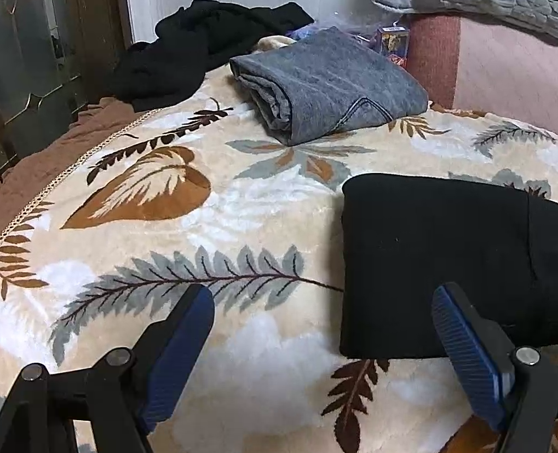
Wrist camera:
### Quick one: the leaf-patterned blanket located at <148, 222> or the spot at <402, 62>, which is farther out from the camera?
Probably the spot at <402, 62>.

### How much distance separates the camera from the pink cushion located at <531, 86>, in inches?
The camera is 17.8 inches from the pink cushion located at <531, 86>.

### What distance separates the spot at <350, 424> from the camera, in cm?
That's 17.9 centimetres.

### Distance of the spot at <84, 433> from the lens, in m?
Depth: 0.168 metres.

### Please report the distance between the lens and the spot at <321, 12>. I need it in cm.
Roughly 76.9 centimetres from the viewpoint.

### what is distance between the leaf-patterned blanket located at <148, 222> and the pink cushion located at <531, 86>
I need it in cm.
Close to 65.3 centimetres.

